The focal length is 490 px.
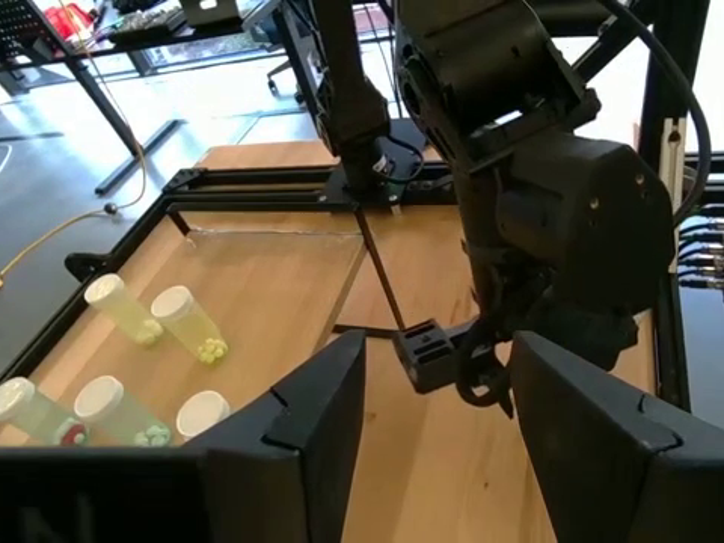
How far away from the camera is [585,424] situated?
6.9 cm

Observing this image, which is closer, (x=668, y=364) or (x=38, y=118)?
(x=668, y=364)

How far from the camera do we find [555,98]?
0.248 metres

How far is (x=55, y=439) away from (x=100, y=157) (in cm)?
346.8

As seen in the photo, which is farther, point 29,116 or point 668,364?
point 29,116

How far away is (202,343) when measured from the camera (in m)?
0.356

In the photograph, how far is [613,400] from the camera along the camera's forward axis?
0.226 ft

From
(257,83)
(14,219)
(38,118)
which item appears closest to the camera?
(14,219)

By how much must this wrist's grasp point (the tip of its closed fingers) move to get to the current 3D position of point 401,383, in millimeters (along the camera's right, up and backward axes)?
(22, -90, -367)

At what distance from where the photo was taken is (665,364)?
0.409m

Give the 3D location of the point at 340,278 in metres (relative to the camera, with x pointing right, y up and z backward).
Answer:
(-0.017, -0.005, -0.388)

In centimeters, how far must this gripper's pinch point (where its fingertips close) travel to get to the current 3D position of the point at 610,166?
13.4

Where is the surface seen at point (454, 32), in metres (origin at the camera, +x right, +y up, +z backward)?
(0.047, 0.119, -0.241)

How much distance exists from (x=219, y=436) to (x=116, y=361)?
38.0 centimetres

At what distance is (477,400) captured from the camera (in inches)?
12.89

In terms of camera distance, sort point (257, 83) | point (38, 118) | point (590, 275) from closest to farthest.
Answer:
point (590, 275) → point (257, 83) → point (38, 118)

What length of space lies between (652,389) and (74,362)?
25.78 inches

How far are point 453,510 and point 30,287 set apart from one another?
2.660 meters

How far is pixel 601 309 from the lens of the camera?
22.3 centimetres

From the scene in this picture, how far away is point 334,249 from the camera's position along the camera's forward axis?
1.364 feet

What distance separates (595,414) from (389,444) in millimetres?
393

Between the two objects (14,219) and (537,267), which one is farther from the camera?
(14,219)

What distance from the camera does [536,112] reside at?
0.799 feet

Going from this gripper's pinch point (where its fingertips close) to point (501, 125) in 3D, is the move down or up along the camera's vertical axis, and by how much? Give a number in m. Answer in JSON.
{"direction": "up", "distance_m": 0.094}

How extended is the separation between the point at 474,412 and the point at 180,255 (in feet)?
1.020

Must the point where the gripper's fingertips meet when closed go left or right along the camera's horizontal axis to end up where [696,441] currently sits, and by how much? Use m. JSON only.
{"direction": "right", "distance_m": 0.024}

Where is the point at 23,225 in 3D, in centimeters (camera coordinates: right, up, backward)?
(-195.7, 26.6, -294.0)
